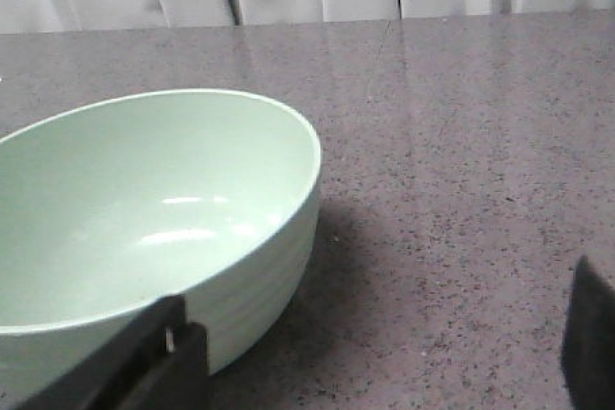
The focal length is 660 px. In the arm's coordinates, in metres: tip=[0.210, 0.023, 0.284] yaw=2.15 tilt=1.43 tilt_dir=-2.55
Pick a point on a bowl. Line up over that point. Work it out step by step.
Bowl: at (116, 210)
Where the gripper would land: below the picture
Offset right in the picture ~ -0.175 m
Offset up in the picture ~ 0.254 m
Picture right, in the arm's axes = (cos(yaw), sin(yaw)) = (cos(2.15), sin(2.15)) = (-0.547, 0.837)
Picture up, in the arm's axes = (-sin(yaw), cos(yaw)) = (-0.837, -0.547)
Move = offset right * picture right + offset up * picture up = -0.175 * (-0.547, 0.837) + 0.254 * (-0.837, -0.547) = (-0.117, -0.285) m
Target = tip + move = (0.210, 0.023) + (-0.117, -0.285) = (0.093, -0.262) m
Distance to move = sqrt((-0.117)**2 + (-0.285)**2) = 0.308 m
Lined up to begin with (within 0.02 m)? 0.308 >= 0.02, so no
